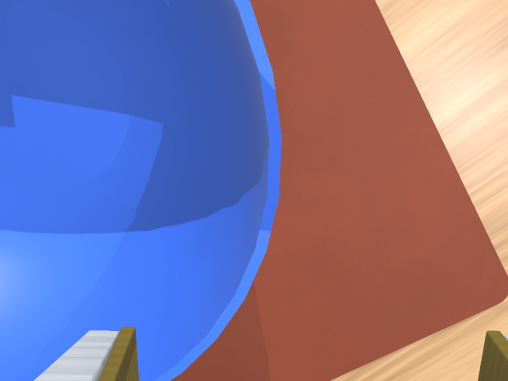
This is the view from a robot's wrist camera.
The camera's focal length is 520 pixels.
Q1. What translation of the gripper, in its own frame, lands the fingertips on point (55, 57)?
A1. Left 3.2 inches / up 1.8 inches / forward 4.5 inches

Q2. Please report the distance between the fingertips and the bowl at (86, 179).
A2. Around 5.5 inches

